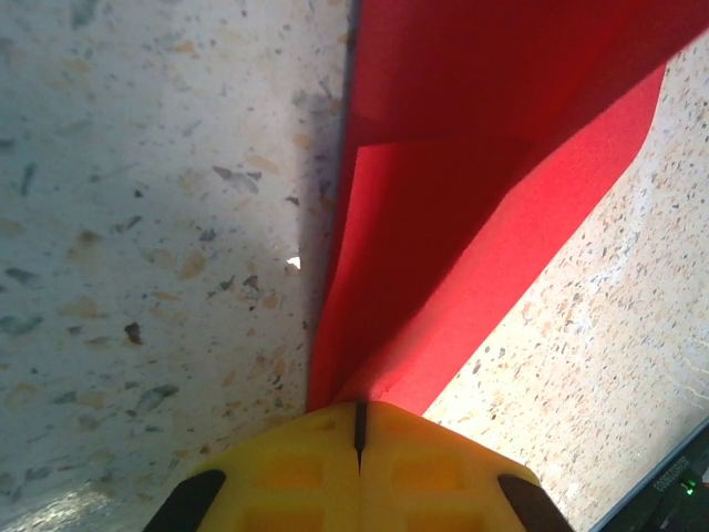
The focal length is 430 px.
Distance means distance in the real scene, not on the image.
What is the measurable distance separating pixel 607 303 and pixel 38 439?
157 millimetres

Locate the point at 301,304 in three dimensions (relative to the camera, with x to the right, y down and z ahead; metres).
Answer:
(-0.009, 0.007, 0.074)

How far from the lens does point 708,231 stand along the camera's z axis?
175 mm

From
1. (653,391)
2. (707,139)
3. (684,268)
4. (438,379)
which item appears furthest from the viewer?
(653,391)

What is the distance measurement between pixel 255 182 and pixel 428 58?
3.3 cm

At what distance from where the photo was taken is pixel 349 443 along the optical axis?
0.233 feet

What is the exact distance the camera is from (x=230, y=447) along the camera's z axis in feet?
0.25

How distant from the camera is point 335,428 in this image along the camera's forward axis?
7.6 centimetres

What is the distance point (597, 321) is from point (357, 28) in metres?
0.13

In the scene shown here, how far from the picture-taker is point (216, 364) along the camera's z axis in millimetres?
69

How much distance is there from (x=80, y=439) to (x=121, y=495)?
0.047ft

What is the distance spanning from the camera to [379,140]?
0.219 feet

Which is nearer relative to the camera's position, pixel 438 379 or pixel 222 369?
pixel 222 369

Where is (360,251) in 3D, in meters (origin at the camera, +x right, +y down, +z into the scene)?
(0.001, -0.002, 0.074)

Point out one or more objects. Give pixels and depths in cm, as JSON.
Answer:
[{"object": "bench", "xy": [133, 222], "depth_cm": 5.4}]

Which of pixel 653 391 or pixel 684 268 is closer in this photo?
pixel 684 268

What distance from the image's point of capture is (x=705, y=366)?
271 mm

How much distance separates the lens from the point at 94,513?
67 mm
